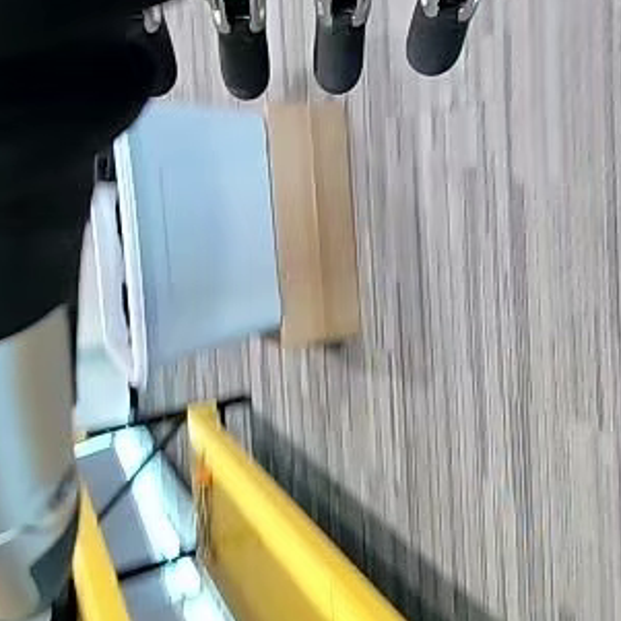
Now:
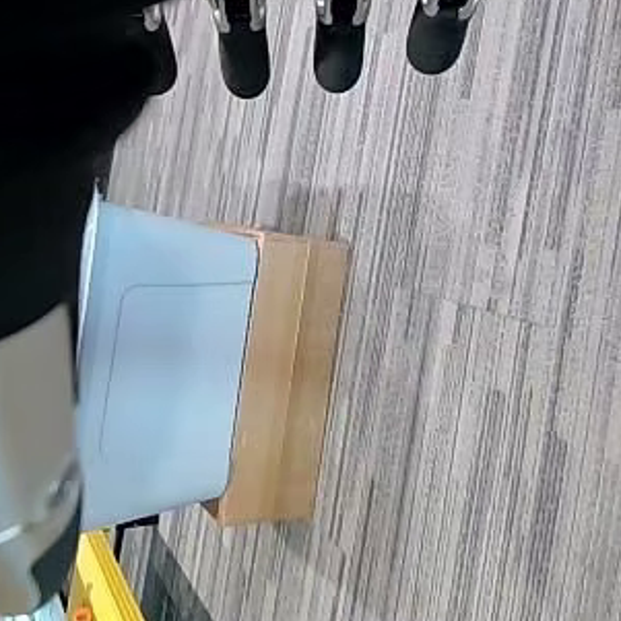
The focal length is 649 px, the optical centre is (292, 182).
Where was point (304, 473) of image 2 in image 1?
[346, 298]
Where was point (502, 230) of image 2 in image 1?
hidden
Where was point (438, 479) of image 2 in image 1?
[442, 258]
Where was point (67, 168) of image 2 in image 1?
on the gripper
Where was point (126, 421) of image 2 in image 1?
[186, 268]
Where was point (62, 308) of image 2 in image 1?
on the gripper
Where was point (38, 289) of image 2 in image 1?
on the gripper
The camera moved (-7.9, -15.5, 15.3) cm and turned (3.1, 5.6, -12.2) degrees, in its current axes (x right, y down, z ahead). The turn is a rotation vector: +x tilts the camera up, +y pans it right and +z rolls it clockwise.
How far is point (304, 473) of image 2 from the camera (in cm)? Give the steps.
In image 1: (346, 298)
Lens distortion: small
Without the rotation = (346, 298) rotated by (-3.1, -5.6, 12.2) degrees = (253, 336)
Shift in y = 336 − 473 = -137 px
Pixels from centre = 336 − 182 = 154 px
Depth = (focal length × move down − pixels from centre × move ahead) / shift = (649 × (-15.5) − 154 × 15.3) / (-137) = (-10059.5 − 2356.2) / (-137) = -12415.7 / (-137) = 90.6 cm
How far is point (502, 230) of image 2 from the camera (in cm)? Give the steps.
In image 1: hidden, so can't triangulate
Depth by eye ≈ 70.5 cm
